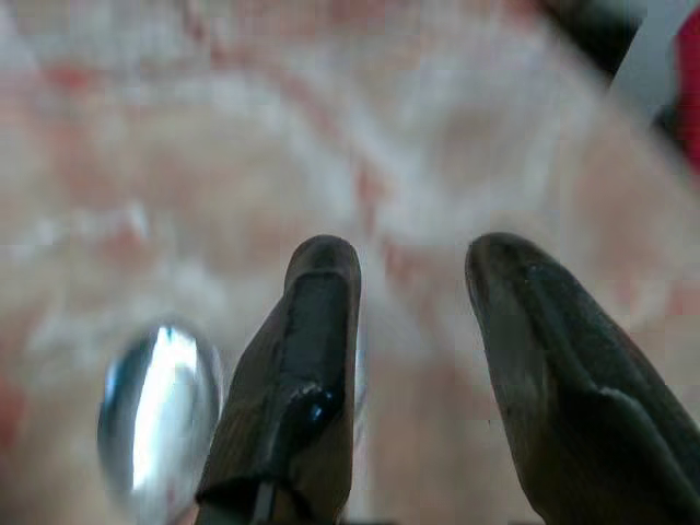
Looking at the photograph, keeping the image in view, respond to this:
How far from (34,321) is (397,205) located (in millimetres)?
165

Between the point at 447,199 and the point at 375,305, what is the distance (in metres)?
0.08

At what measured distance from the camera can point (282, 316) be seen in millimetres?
67

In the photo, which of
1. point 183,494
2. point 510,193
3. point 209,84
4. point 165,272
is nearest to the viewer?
point 183,494

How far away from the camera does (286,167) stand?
0.790 feet

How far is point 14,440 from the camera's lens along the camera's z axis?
0.463 feet

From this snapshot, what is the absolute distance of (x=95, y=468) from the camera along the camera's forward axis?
0.14 m

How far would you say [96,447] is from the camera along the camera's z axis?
0.14 meters

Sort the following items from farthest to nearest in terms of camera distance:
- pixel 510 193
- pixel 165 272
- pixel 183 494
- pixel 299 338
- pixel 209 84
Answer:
pixel 209 84 → pixel 510 193 → pixel 165 272 → pixel 183 494 → pixel 299 338

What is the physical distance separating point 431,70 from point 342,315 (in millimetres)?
297

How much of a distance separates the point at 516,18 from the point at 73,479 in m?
0.45

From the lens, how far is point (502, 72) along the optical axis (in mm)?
319

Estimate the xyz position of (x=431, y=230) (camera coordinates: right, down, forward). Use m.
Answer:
(0.039, -0.015, 0.209)

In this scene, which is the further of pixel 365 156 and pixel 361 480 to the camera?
pixel 365 156

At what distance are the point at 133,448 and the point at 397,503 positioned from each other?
0.08m

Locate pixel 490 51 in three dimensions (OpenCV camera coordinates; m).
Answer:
(0.110, -0.165, 0.341)

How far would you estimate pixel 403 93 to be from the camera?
0.968 feet

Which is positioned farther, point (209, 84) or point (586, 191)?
point (209, 84)

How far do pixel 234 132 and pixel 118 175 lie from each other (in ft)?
0.23

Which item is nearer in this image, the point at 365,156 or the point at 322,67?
the point at 365,156

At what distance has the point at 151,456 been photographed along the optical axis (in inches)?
4.85

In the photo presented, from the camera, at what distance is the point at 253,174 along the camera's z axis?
23.6 centimetres

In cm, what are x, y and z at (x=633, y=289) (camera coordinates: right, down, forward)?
(12.4, 1.2, 19.0)
